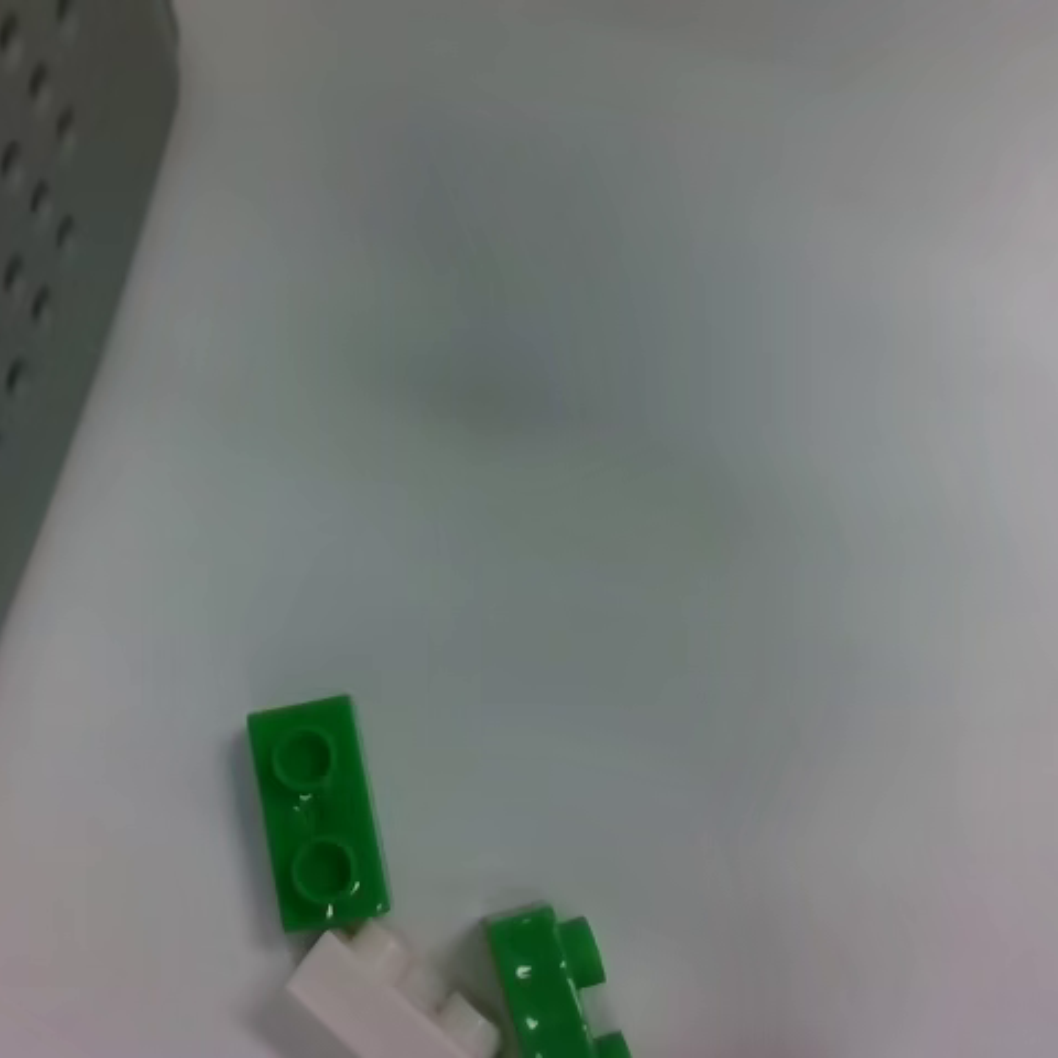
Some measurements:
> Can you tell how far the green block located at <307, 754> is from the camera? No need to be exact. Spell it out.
eight inches
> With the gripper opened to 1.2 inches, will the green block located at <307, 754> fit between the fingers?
yes
